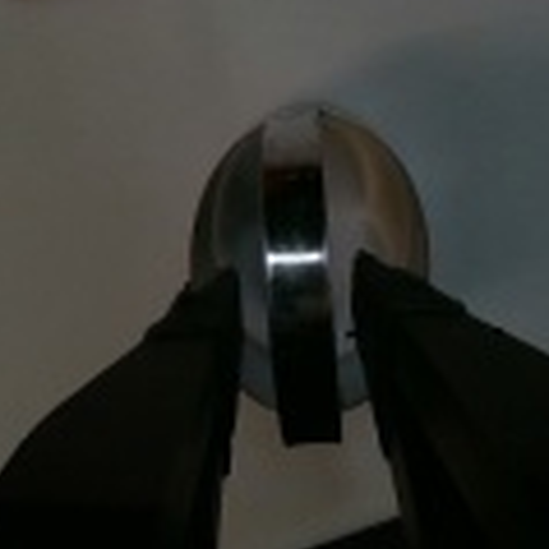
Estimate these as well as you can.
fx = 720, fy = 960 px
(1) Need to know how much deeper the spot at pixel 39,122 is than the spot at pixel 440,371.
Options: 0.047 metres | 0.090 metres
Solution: 0.090 metres
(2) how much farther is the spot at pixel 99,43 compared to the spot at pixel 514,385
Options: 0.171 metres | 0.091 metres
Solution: 0.091 metres
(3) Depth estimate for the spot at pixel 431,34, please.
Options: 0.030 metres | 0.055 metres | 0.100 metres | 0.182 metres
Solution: 0.182 metres
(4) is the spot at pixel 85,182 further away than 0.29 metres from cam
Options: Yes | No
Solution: No
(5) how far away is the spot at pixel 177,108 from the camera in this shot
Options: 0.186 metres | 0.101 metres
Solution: 0.186 metres
